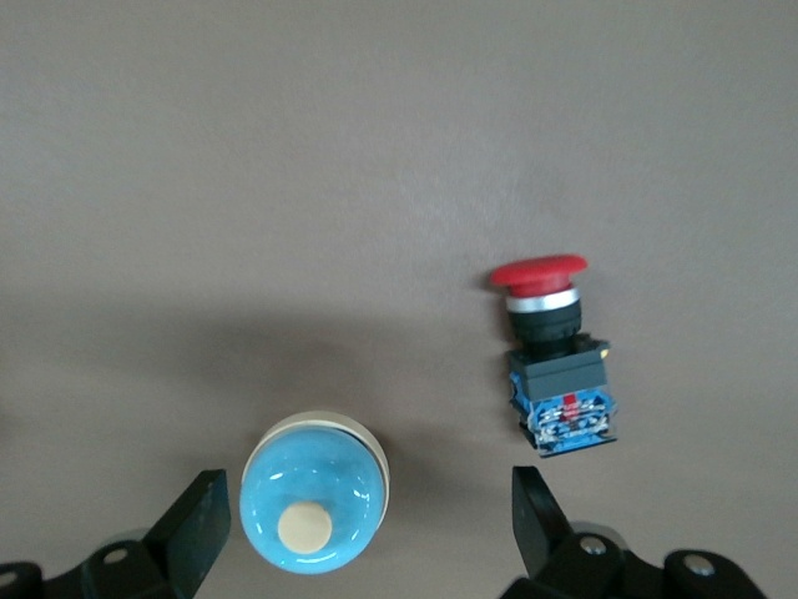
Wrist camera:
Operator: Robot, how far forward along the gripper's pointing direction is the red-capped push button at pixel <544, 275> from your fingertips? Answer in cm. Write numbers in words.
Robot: Two centimetres.
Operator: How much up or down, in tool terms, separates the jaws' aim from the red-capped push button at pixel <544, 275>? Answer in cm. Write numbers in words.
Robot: Up: seven centimetres.
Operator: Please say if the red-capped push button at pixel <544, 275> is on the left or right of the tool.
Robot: Right.
